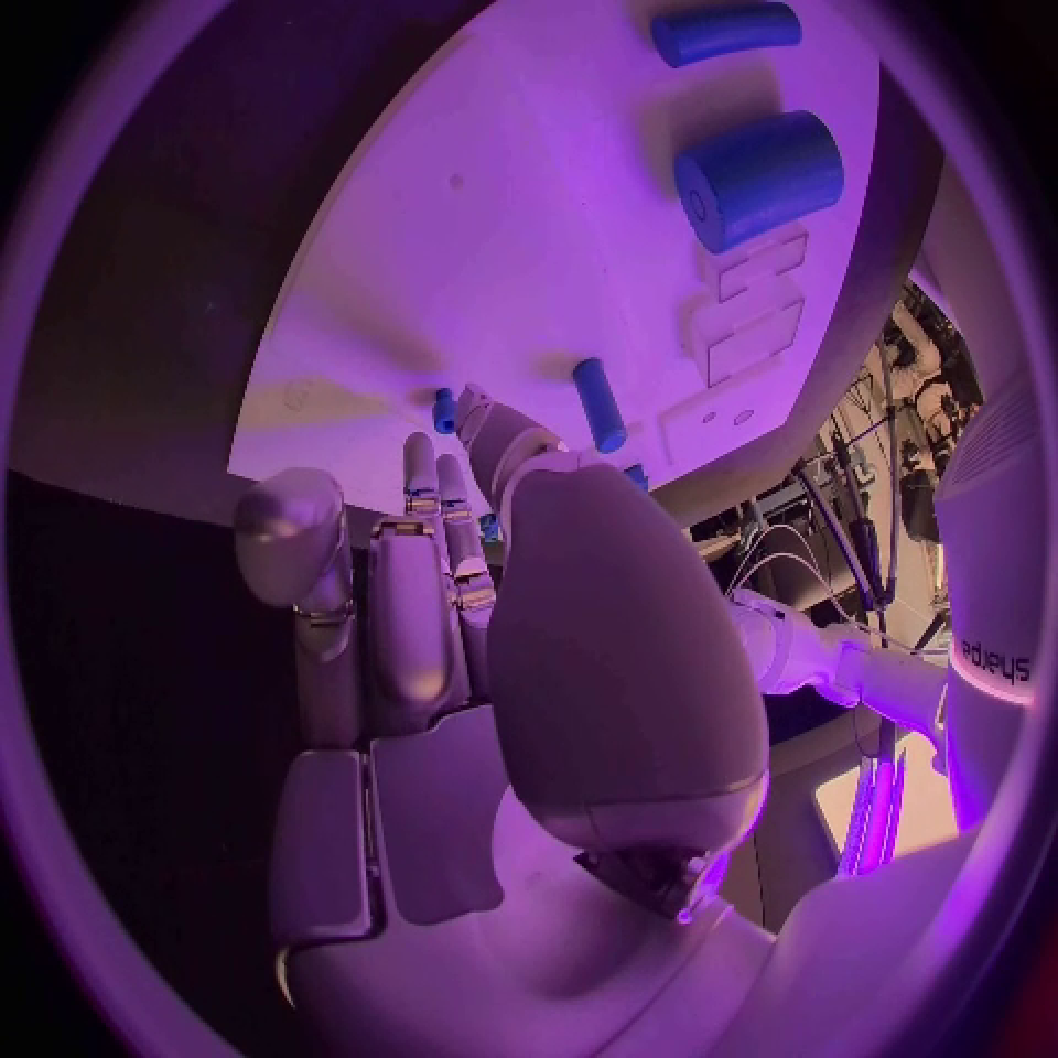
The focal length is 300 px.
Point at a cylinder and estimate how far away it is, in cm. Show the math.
Location: (607, 428)
Edge pixels: (585, 360), (615, 450)
Size in the image = √((615 − 585)² + (450 − 360)²) = 95 px
Actual size ≈ 4.3 cm
Distance from the camera = focal length × actual size ÷ size in the image = 300 × 4.3 ÷ 95 = 13.6 cm
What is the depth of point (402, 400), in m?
0.15
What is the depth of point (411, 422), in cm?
17.0
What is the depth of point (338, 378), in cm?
12.8
